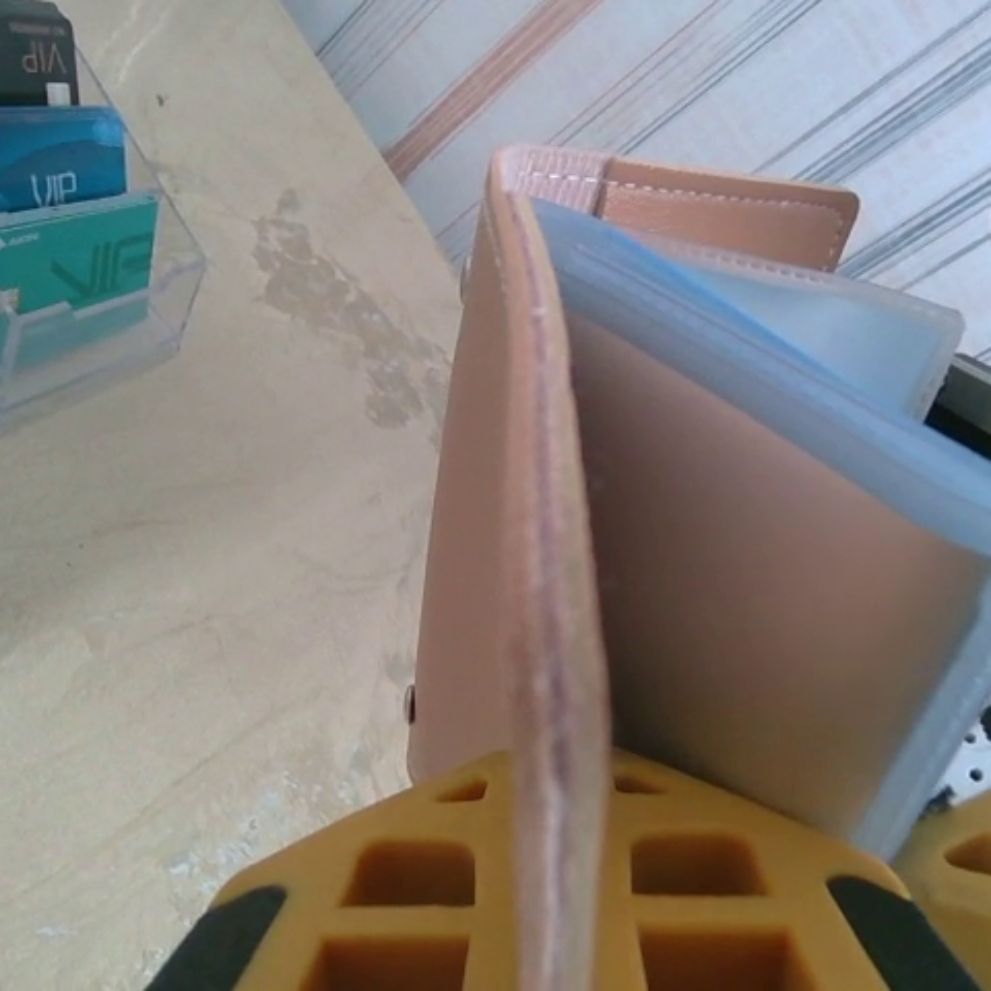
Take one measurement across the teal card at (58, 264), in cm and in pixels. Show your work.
Actual span ≈ 5.5 cm
Endpoints: (50, 208), (72, 349)
Apparent span = √((72 - 50)² + (349 - 208)²) = 143 px
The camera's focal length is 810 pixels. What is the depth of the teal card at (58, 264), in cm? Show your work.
Depth = focal length × actual span / apparent span = 810 × 5.5 / 143 = 31.2 cm
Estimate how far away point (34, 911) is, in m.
0.224
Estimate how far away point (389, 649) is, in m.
0.387
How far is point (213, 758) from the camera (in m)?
0.289
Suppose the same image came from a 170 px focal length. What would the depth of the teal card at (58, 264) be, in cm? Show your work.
Depth = focal length × actual span / apparent span = 170 × 5.5 / 143 = 6.5 cm
